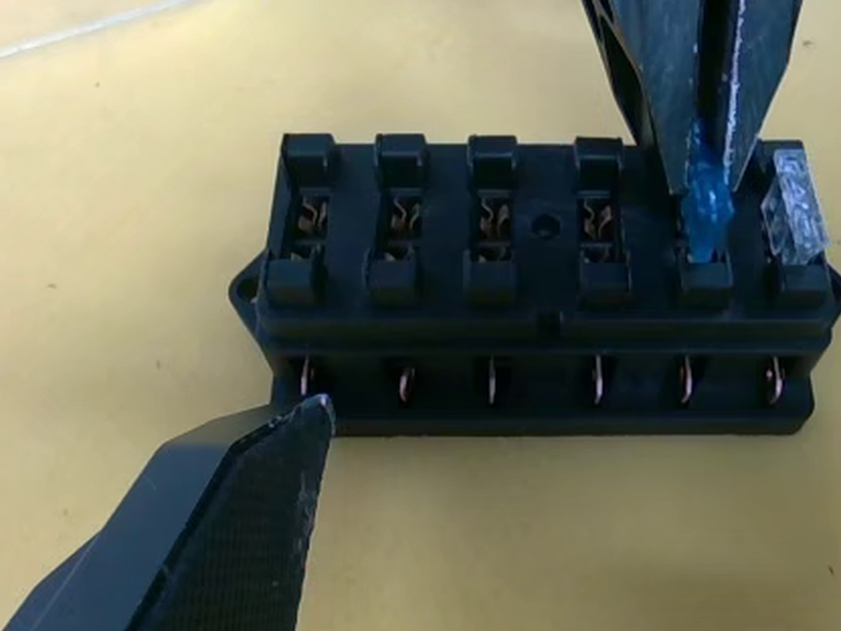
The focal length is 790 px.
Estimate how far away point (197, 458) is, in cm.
7.2
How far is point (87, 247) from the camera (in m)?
0.151
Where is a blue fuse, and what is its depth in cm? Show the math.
Pixel: (710, 203)
Edges: (707, 142), (707, 261)
Size in the image = 261 − 142 = 119 px
Real size ≈ 1.6 cm
Depth = focal length × real size ÷ size in the image = 790 × 1.6 ÷ 119 = 10.6 cm
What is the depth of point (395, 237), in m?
0.123
